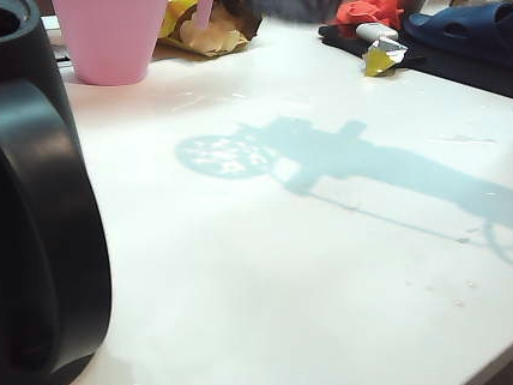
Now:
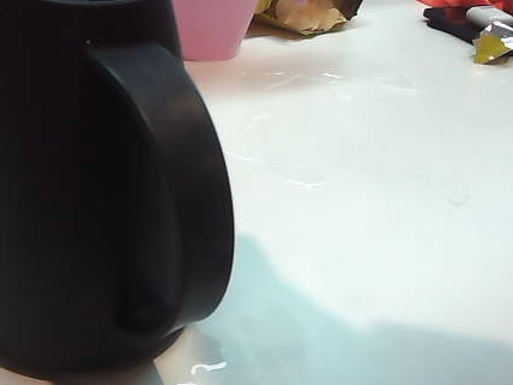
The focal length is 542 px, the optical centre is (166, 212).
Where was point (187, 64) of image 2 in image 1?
[96, 89]
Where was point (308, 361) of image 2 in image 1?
[214, 374]
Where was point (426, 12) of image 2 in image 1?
[320, 30]
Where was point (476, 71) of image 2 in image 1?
[366, 84]
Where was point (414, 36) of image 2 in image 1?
[310, 53]
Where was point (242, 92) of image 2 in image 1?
[150, 115]
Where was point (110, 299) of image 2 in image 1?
[6, 335]
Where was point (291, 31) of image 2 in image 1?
[196, 53]
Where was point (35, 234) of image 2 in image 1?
out of view
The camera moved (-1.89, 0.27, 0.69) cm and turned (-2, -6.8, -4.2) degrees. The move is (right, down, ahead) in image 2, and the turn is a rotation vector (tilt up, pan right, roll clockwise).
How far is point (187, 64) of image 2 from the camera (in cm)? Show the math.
In image 1: (96, 89)
Lens distortion: small
Without the rotation = (96, 89) rotated by (2, 6.8, 4.2) degrees = (170, 67)
Disparity in x = 170 - 187 = -17 px
Pixels from centre = 170 - 166 = 4 px
Depth = (focal length * move right - pixels from centre * move ahead) / disparity = (542 * (-1.89) - 4 * 0.69) / (-17) = (-1024.38 - 2.76) / (-17) = -1027.14 / (-17) = 60.4 cm
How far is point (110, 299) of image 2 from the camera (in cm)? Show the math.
In image 1: (6, 335)
Lens distortion: small
Without the rotation = (6, 335) rotated by (2, 6.8, 4.2) degrees = (67, 303)
Disparity in x = 67 - 110 = -43 px
Pixels from centre = 67 - 166 = -99 px
Depth = (focal length * move right - pixels from centre * move ahead) / disparity = (542 * (-1.89) - (-99) * 0.69) / (-43) = (-1024.38 - (-68.31)) / (-43) = -956.07 / (-43) = 22.2 cm
